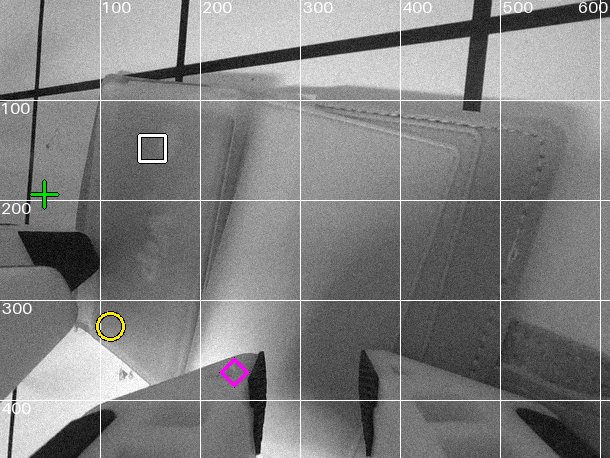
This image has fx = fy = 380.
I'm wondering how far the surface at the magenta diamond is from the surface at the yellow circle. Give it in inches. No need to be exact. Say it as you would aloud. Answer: three inches
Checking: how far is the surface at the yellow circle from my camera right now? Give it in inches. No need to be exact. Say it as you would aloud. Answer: six inches
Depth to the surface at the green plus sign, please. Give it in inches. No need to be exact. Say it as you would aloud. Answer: seven inches
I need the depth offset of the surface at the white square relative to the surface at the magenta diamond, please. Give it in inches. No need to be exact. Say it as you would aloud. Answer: two inches
